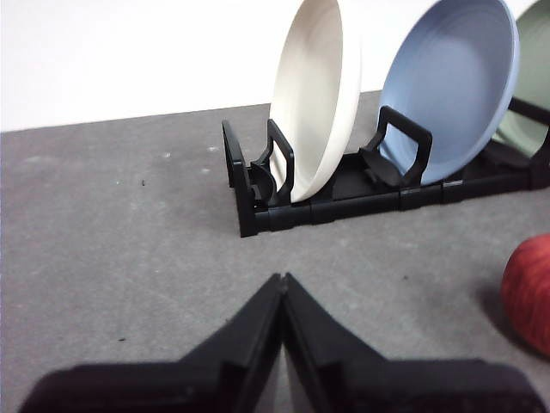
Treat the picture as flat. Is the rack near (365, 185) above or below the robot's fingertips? above
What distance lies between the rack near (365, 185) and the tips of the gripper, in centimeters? approx. 33.9 cm
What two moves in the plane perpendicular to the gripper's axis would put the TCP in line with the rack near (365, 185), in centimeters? 9.5 cm right and 6.1 cm down
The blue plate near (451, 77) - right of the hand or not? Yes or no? yes
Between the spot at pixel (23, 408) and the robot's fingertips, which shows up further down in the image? the spot at pixel (23, 408)
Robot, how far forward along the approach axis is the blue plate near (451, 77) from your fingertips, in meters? approx. 0.334 m
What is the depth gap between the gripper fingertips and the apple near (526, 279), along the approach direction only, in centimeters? approx. 10.6 cm
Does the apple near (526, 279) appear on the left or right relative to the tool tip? right
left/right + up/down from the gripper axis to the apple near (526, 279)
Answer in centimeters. 15.0 cm right and 5.6 cm down
